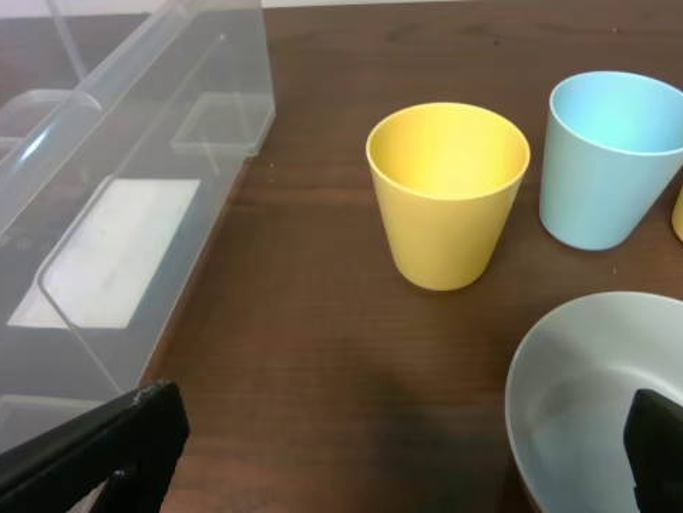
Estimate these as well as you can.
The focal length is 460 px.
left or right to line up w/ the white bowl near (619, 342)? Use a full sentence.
To bring the tool in line with the white bowl near (619, 342), nudge it right.

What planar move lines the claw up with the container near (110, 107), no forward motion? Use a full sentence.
Lining up the fingers on the container near (110, 107) means moving them 0.107 m to the left and 0.050 m up.

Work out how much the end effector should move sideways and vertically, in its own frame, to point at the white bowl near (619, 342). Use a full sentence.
The in-plane displacement from the gripper axis to the white bowl near (619, 342) amounts to 0.104 m to the right and 0.057 m down.

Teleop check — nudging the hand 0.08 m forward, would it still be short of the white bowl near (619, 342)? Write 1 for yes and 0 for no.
1

